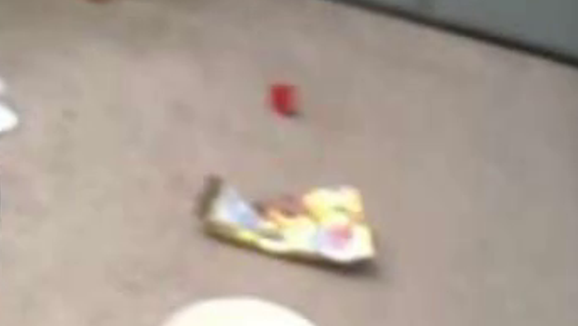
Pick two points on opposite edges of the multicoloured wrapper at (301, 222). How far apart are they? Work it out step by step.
Real span ~ 19.6 cm
Edges: (198, 215), (370, 228)
Span in the image = sqrt((370 - 198)**2 + (228 - 215)**2) = 172 px
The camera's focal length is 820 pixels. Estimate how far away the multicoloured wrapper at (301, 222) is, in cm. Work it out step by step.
Depth = focal length * real span / span in the image = 820 * 19.6 / 172 = 93.4 cm
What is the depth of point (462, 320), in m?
0.838
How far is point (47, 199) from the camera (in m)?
0.899
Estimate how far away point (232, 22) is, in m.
1.449
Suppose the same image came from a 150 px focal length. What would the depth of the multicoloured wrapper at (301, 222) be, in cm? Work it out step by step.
Depth = focal length * real span / span in the image = 150 * 19.6 / 172 = 17.1 cm
